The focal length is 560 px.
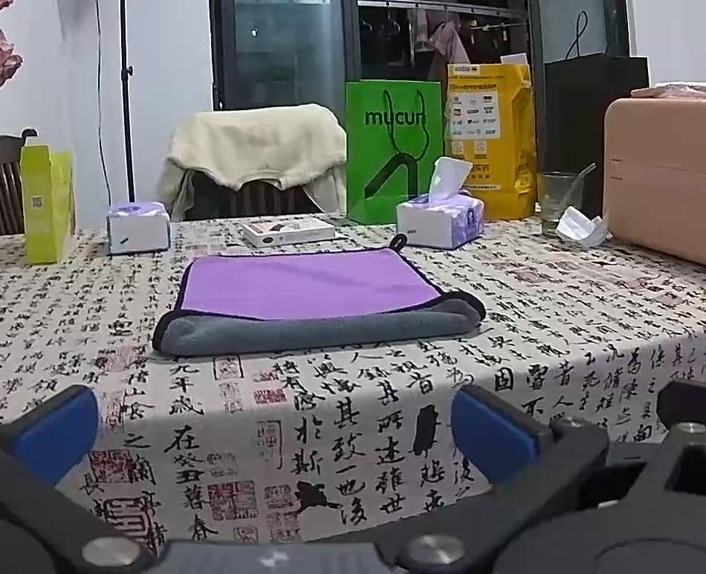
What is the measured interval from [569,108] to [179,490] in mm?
950

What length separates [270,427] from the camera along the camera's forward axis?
37.1cm

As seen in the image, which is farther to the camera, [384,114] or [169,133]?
[169,133]

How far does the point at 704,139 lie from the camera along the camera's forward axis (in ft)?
2.049

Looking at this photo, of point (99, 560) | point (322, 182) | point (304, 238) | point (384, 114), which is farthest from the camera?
point (322, 182)

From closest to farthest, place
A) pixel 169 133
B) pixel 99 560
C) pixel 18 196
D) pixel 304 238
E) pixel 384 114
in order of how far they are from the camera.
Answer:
1. pixel 99 560
2. pixel 304 238
3. pixel 384 114
4. pixel 18 196
5. pixel 169 133

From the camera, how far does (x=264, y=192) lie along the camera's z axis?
178.3 cm

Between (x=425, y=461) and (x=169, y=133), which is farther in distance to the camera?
(x=169, y=133)

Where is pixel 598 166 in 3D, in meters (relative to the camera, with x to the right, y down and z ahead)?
(0.434, -0.200, 0.889)

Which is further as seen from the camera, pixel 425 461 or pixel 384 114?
pixel 384 114

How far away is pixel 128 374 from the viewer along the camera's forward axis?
407 millimetres

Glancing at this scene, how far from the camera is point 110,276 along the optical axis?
2.229 feet

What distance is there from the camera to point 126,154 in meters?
1.940

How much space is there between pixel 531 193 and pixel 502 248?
33.7 centimetres

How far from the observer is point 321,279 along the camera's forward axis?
25.53 inches

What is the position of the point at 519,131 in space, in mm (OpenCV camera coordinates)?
(339, -302, 1043)

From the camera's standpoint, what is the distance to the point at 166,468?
360 mm

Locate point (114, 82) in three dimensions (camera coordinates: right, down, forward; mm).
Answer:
(-890, -775, 1859)

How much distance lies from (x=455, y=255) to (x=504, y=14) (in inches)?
123.84

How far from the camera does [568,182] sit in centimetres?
86.4

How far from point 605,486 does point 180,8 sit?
239.1cm

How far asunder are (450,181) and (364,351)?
475mm

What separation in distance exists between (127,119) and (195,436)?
1873mm
